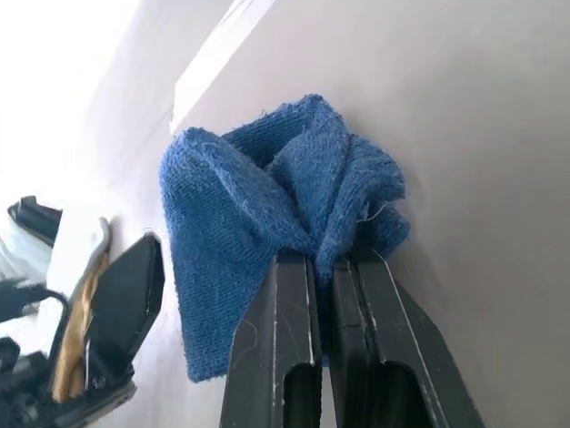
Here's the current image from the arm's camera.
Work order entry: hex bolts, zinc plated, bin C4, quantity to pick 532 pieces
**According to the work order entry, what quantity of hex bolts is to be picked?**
The quantity to pick is 532 pieces.

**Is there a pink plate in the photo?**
No, there isn't

**Which has the larger distance to the camera, the spot at (141, 112) or the spot at (189, 357)? Reply in plain English.**
The spot at (141, 112) is farther.

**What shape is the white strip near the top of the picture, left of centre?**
A long, straight band

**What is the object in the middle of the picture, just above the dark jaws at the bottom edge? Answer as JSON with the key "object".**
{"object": "blue cloth"}

**What depth would a depth sensor at the camera report for the spot at (346, 166)? Reply in plain English.**
I'd say 0.092 m.

**How far into the scene is the spot at (330, 178), counting from the camera? Reply in plain English.**
0.089 m from the camera.

**I need the depth offset of the spot at (162, 15) relative to the spot seen at (259, 223), please. Reply in plain English.**
0.332 m, approximately.

